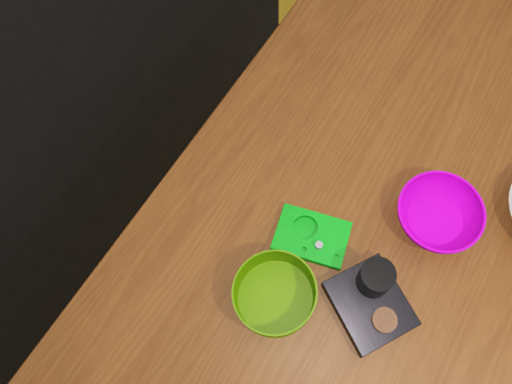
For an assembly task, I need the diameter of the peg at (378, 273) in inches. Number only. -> 1.3
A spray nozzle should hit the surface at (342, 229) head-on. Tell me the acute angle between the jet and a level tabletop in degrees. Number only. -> 90
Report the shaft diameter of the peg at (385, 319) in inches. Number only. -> 1.0
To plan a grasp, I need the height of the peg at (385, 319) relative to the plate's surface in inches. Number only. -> 0.3
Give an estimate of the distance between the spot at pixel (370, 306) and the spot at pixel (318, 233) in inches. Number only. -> 3.7
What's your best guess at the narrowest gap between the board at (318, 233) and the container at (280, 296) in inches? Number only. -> 0.2
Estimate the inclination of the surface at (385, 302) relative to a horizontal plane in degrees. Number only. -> 0
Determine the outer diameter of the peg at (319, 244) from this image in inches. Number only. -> 0.3
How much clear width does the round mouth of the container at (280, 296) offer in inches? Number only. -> 3.1
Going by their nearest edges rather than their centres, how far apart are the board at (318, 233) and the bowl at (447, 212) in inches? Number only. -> 1.9
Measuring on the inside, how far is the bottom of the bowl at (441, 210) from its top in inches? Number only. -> 0.9
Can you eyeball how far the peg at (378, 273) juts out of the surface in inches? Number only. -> 1.4
